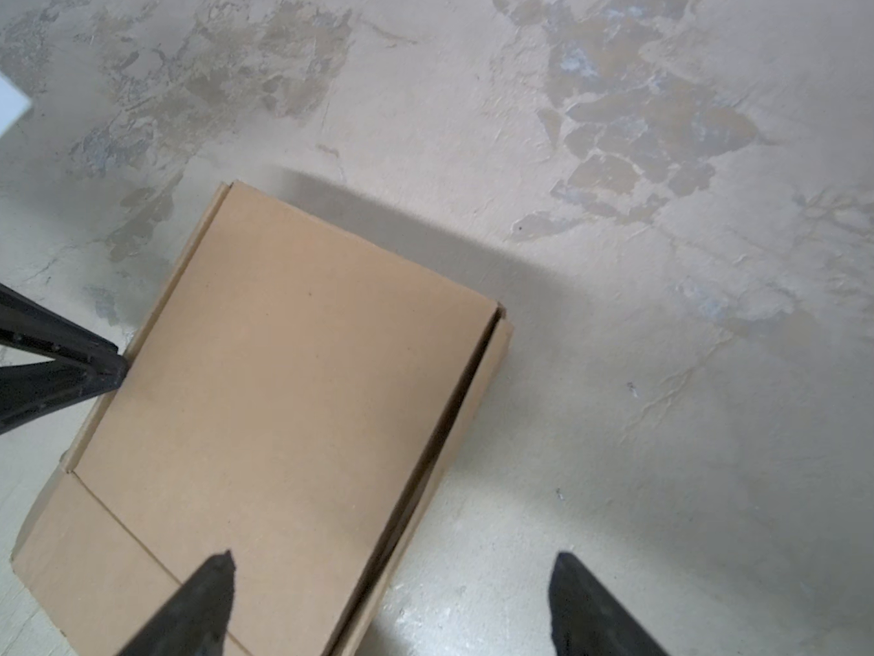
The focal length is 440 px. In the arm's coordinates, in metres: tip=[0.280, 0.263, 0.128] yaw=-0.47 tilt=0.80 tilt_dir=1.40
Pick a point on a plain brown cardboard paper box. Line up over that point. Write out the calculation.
Plain brown cardboard paper box: at (273, 442)
Spot straight below the gripper: (457, 527)
Gap right in the image ≈ -0.066 m
Gap up in the image ≈ 0.034 m
Image right, in the arm's axes = (cos(yaw), sin(yaw)) = (cos(-0.47), sin(-0.47)) = (0.892, -0.453)
Image up, in the arm's axes = (-sin(yaw), cos(yaw)) = (0.453, 0.892)
Move = gap right × image right + gap up × image up = -0.066 × (0.892, -0.453) + 0.034 × (0.453, 0.892) = (-0.043, 0.060) m
New position = tip + move = (0.280, 0.263) + (-0.043, 0.060) = (0.237, 0.323) m
Distance to move = √((-0.043)² + 0.060²) = 0.074 m
Already lined up (within 0.02 m)? 0.074 ≥ 0.02, so no
